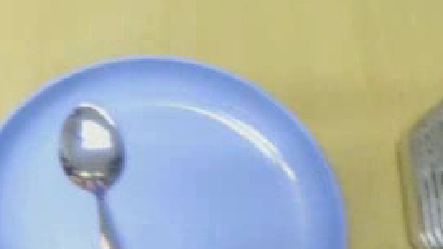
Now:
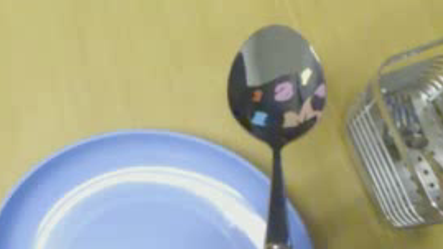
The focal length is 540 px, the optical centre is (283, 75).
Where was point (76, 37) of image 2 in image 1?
out of view
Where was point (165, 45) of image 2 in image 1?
[249, 10]
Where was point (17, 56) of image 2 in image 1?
out of view
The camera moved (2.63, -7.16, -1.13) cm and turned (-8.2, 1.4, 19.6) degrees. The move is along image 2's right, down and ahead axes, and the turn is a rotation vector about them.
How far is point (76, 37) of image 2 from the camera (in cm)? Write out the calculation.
Match in image 1: out of view, so can't triangulate
Estimated depth ~ 38.9 cm
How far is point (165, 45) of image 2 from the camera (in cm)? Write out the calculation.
Match in image 1: (249, 10)
Lens distortion: too large to triangulate
Estimated depth ~ 39.7 cm
